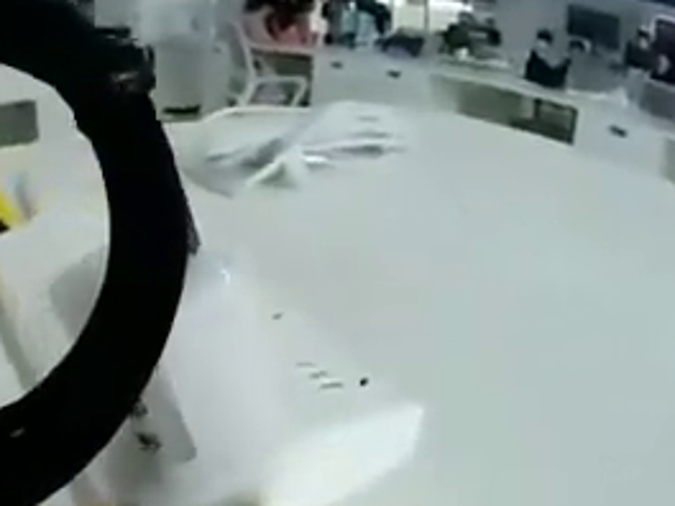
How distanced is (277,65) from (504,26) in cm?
314.6

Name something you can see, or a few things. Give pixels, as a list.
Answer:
- shared power strip [223,399]

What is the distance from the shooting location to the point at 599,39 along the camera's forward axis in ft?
15.285

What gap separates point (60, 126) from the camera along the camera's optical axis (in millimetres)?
1764

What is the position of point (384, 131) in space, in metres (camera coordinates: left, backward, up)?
(-0.049, -0.520, 0.117)

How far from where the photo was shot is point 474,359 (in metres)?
0.231

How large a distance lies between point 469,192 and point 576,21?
17.664 ft

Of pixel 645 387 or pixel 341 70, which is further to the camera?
pixel 341 70

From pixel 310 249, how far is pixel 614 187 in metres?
0.487

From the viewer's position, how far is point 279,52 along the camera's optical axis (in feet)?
10.473

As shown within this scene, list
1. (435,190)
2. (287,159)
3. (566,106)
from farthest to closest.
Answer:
(566,106), (435,190), (287,159)

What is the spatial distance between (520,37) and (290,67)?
3139 millimetres

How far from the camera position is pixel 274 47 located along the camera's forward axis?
3269 millimetres

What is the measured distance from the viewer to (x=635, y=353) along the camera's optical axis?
0.824ft

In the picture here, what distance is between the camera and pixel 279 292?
26.5 centimetres

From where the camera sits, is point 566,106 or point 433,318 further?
point 566,106

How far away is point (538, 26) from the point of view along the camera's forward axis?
16.305ft

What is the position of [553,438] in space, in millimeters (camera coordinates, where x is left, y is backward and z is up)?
(-86, -187, -67)
